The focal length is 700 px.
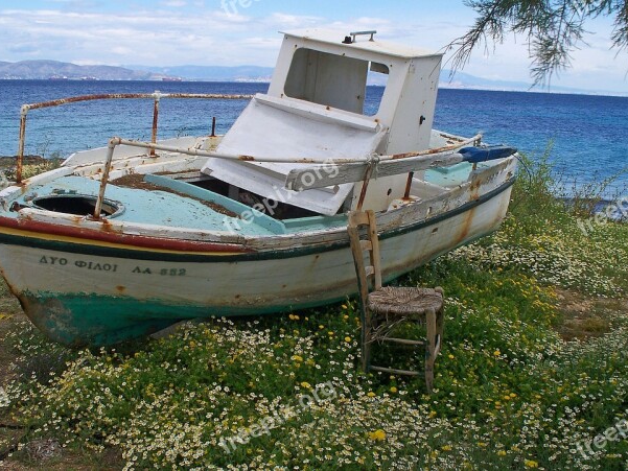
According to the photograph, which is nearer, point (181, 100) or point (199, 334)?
point (199, 334)

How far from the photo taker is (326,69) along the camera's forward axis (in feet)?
28.9

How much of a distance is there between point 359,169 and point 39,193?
2883 mm

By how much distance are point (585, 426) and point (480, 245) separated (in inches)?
206

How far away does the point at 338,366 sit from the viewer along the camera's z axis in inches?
239

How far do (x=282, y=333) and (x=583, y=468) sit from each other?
2790mm

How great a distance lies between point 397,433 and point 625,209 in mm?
15999

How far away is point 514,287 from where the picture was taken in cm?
844

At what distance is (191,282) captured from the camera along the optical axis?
19.5ft

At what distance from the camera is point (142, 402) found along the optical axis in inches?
210

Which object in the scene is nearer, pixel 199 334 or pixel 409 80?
pixel 199 334

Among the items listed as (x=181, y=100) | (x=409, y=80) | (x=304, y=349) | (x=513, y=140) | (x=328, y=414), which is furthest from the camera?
(x=181, y=100)

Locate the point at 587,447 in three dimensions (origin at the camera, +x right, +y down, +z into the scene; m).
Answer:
(1.98, 1.53, 5.05)

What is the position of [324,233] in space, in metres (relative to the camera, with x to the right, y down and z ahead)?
(0.10, -0.02, 6.45)

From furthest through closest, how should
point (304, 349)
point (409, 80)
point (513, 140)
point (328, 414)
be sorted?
point (513, 140)
point (409, 80)
point (304, 349)
point (328, 414)

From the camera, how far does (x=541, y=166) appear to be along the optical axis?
13.6 metres

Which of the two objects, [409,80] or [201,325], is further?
[409,80]

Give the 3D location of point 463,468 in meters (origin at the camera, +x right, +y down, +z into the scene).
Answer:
(1.01, 1.58, 4.72)

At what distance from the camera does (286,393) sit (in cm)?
561

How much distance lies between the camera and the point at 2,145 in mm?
30467

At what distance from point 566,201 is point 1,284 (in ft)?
38.8

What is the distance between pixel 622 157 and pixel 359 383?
35.9 m

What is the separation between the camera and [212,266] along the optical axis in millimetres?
5900
